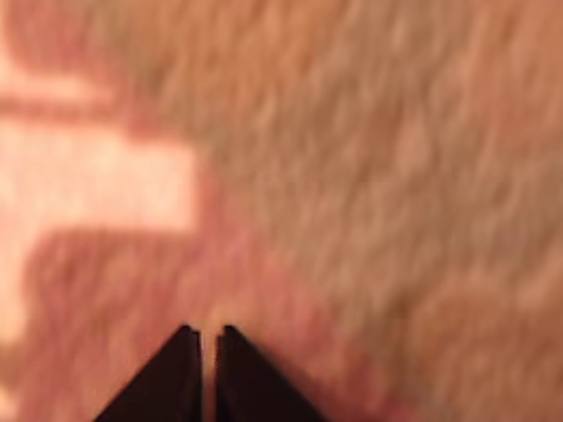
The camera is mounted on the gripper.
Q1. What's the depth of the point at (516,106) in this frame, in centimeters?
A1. 12.8 cm

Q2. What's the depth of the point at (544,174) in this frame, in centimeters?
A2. 12.7 cm

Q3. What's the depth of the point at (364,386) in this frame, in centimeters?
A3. 12.9 cm

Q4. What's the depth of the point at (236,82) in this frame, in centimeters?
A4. 13.2 cm

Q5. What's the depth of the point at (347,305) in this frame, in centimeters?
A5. 12.9 cm

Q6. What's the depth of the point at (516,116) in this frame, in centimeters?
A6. 12.8 cm

